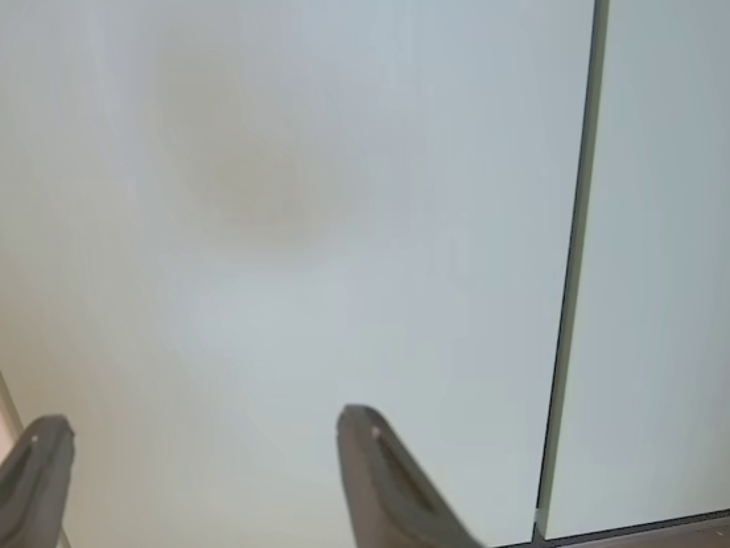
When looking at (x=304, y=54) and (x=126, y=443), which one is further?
(x=126, y=443)

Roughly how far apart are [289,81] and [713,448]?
0.48m

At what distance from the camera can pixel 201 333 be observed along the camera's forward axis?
1.425 feet

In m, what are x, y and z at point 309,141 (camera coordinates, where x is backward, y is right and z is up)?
(-0.403, -0.035, 0.079)

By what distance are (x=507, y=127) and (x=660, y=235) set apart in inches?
5.70

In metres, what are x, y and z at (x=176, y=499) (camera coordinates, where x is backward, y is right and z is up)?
(-0.489, -0.149, -0.182)

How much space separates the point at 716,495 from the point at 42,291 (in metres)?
0.60

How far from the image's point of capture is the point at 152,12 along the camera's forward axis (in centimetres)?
34.7

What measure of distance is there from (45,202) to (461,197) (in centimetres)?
26.2

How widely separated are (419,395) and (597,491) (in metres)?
0.21

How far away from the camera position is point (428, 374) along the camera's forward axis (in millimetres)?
500

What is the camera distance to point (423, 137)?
423mm

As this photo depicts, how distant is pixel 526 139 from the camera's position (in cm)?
44.2

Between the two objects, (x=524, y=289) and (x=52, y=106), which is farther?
(x=524, y=289)

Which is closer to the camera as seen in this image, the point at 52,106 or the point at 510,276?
the point at 52,106

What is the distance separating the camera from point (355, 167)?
16.43 inches

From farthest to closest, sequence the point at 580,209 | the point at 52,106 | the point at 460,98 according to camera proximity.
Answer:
the point at 580,209 → the point at 460,98 → the point at 52,106

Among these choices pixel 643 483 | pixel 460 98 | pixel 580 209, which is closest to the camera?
pixel 460 98

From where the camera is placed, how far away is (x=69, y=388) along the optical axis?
42.3 cm

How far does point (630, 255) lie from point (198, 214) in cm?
29.9

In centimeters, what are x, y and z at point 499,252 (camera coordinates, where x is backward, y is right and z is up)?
(-47.2, 8.7, 1.2)

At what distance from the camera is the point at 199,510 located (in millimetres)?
500

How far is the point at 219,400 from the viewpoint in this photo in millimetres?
462
